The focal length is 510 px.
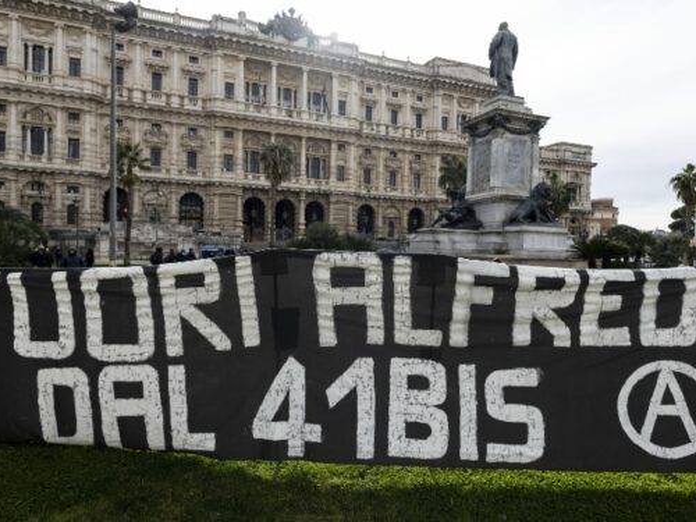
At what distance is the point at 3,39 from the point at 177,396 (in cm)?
5231

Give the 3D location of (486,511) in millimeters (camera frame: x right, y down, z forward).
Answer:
(926, 1668, 3357)

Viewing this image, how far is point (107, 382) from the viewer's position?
3981mm

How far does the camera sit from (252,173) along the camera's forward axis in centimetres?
5217

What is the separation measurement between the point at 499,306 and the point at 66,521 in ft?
10.5

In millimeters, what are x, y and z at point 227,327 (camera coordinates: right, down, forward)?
(-914, 508, 3892)

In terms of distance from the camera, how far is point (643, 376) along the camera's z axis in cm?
367

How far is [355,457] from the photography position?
3.72 m

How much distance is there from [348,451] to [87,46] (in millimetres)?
52318

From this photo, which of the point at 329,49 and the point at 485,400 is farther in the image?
the point at 329,49

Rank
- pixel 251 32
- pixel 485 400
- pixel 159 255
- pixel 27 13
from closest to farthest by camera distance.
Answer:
pixel 485 400
pixel 159 255
pixel 27 13
pixel 251 32

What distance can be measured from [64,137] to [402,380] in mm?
49745

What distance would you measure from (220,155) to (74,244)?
16.5 meters

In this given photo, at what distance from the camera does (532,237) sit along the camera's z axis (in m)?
15.0

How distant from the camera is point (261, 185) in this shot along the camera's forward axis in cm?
5187

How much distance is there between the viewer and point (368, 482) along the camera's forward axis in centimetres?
379

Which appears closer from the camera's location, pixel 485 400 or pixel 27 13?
pixel 485 400

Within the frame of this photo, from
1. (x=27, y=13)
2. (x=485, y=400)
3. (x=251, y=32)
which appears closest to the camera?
(x=485, y=400)

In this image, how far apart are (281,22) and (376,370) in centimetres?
5835

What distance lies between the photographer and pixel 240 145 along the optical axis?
169 feet

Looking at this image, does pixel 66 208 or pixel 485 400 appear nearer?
pixel 485 400

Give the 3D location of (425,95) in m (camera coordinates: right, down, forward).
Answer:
(9.49, -20.24, 61.68)

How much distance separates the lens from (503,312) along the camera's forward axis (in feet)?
12.3
